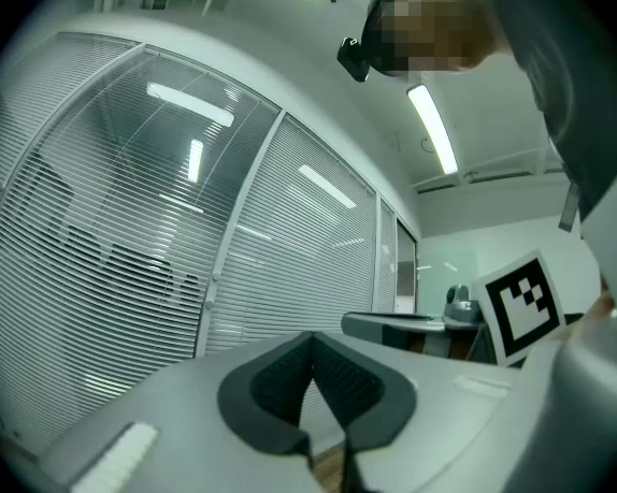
Q: How far is the spot at pixel 267,218 from where the picture was taken?
A: 78.0 cm
Q: depth from camera for the spot at pixel 259,307
A: 66.6 cm
Q: Which is closer to where the photo was taken from, the spot at pixel 344,241 or the spot at pixel 416,153?
A: the spot at pixel 344,241
Q: Can you tell how far the spot at pixel 338,162 is from the camera?
A: 128.6 cm
Q: what depth is the spot at pixel 188,163 at
A: 57.3 cm
